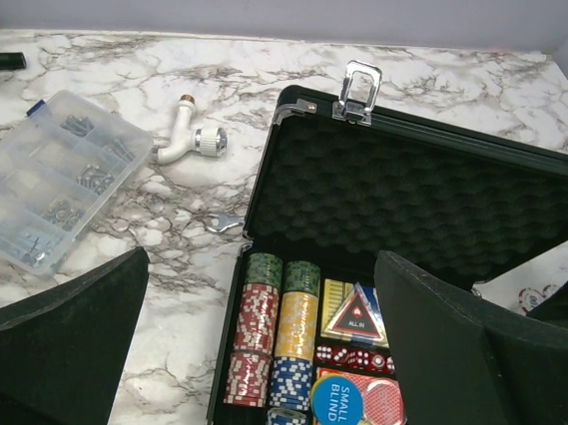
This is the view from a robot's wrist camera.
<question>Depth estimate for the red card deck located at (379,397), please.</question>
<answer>39.5 cm</answer>
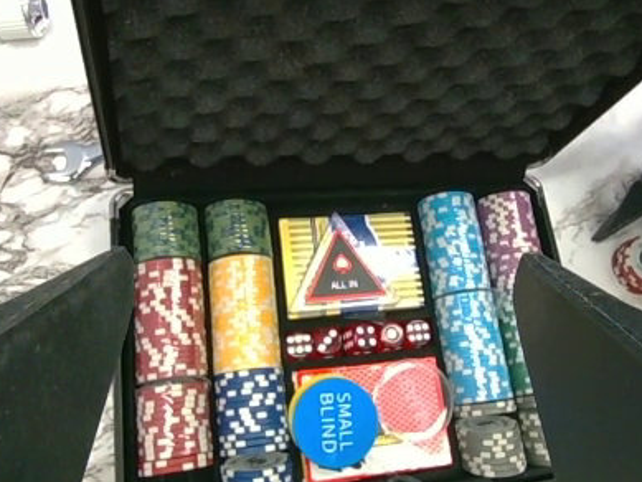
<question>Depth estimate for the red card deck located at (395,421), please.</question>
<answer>39.6 cm</answer>
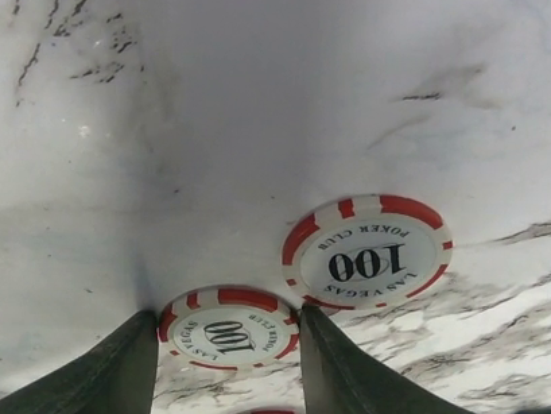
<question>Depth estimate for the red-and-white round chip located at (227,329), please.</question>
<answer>14.6 cm</answer>
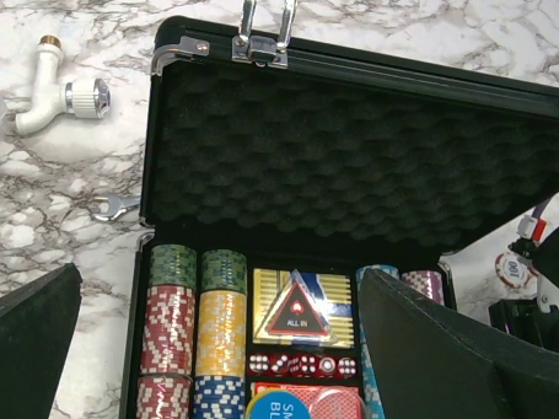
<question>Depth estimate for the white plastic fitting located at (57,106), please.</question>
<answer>44.6 cm</answer>
